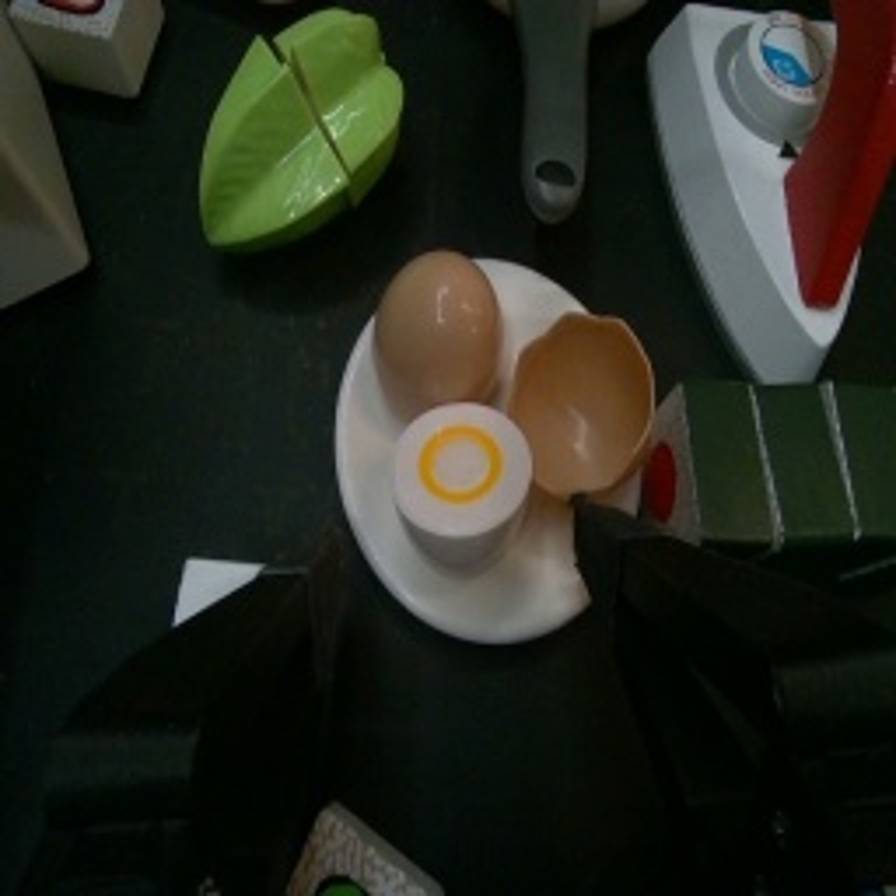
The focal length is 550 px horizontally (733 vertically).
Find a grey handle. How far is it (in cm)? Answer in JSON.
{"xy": [544, 141], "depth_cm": 17.5}
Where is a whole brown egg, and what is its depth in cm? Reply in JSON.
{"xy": [435, 323], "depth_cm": 16.0}
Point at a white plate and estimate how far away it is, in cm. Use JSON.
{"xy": [393, 579], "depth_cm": 16.4}
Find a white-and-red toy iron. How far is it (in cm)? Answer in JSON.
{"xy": [754, 106], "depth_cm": 20.4}
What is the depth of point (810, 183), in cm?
18.4
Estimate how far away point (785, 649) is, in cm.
7.5
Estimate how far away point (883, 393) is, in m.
0.16
